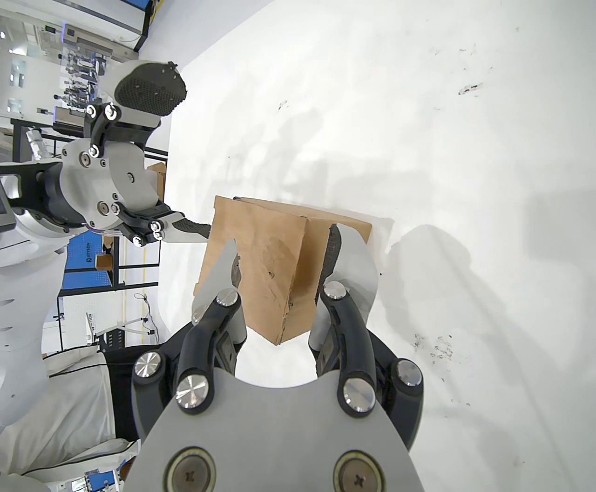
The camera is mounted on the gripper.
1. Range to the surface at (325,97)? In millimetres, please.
Approx. 206 millimetres.
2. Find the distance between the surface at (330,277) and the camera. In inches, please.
Approx. 3.9 inches.
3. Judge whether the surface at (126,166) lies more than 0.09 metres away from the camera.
Yes.
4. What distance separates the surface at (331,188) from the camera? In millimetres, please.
Approx. 203 millimetres.
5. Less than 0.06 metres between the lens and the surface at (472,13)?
No.
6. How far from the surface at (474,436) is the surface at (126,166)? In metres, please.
Approx. 0.312 metres.
